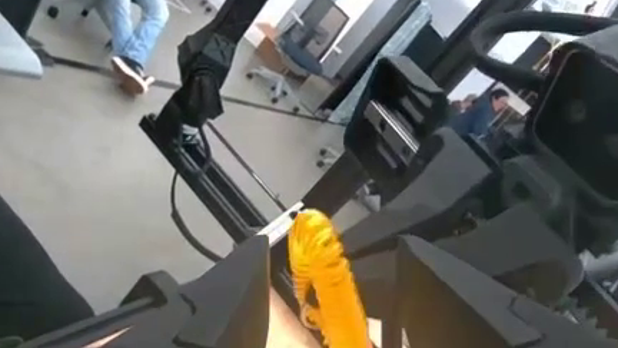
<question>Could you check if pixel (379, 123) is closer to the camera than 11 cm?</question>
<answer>no</answer>
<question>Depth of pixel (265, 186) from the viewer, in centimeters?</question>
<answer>303.0 cm</answer>
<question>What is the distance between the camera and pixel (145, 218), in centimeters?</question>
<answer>191.4 cm</answer>
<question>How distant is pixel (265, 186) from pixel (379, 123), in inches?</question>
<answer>111.3 in</answer>
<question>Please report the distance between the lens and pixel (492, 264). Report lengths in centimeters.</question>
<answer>14.4 cm</answer>
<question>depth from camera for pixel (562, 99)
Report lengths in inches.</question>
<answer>6.4 in</answer>
